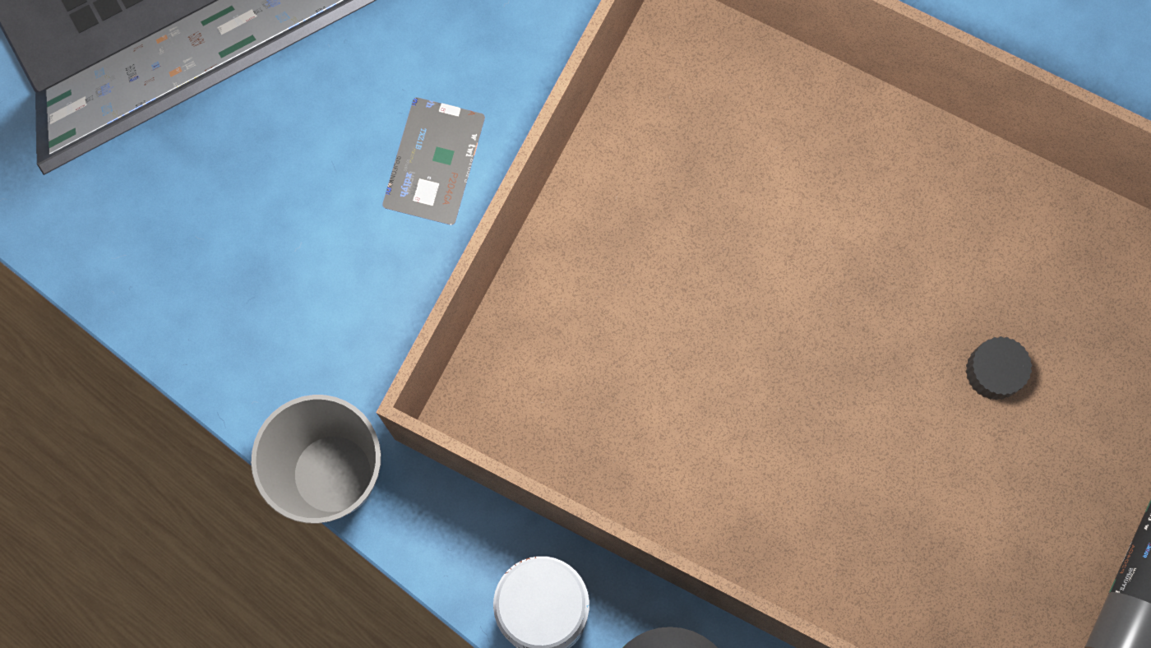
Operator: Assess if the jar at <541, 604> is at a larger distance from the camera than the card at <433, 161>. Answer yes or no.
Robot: No
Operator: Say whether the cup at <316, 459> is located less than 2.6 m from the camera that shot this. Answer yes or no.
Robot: Yes
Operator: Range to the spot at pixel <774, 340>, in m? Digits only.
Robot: 1.23
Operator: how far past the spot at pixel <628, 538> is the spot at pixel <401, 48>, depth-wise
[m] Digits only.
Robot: 0.19
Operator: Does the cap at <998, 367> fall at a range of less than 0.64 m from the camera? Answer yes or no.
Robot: No
